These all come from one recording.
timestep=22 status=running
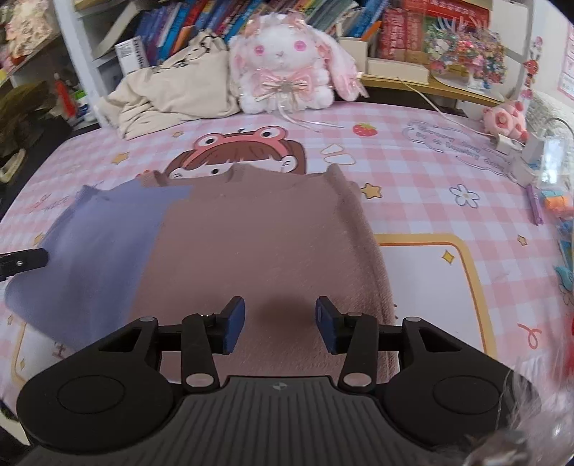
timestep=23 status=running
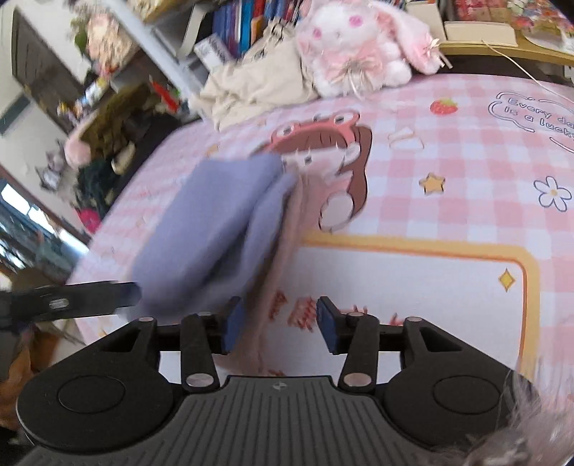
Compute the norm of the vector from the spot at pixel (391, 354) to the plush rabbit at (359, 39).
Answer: roughly 36.8 centimetres
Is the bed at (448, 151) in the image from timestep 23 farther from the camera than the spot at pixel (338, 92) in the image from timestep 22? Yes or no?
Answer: no
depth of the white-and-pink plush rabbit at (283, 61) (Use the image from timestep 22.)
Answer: roughly 33.8 centimetres
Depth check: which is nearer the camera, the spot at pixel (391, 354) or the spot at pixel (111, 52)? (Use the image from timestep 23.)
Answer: the spot at pixel (391, 354)
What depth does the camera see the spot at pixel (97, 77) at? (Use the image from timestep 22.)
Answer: roughly 42.3 centimetres
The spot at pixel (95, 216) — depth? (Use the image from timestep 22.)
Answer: roughly 28.0 centimetres
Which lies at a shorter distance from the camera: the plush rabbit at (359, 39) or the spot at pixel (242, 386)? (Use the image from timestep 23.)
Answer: the spot at pixel (242, 386)
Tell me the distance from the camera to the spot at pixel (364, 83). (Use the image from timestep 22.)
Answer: roughly 41.0 centimetres
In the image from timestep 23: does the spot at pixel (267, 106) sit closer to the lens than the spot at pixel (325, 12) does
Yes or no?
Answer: no
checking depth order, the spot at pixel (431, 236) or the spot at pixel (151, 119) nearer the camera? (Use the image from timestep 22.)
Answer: the spot at pixel (431, 236)
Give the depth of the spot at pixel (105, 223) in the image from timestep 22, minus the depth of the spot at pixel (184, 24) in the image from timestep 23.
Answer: -25.7 centimetres
